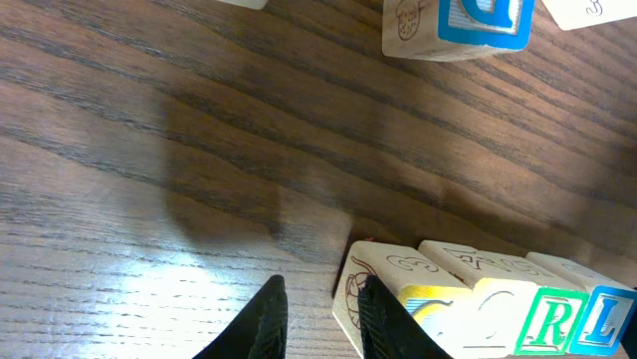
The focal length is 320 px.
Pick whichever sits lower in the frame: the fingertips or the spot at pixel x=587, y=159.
The fingertips are lower in the frame.

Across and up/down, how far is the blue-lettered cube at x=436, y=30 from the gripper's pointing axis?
Move 3.0 cm right and 7.0 cm up.

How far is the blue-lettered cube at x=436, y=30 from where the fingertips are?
7.8 cm in a straight line.

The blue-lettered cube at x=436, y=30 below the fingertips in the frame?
No.

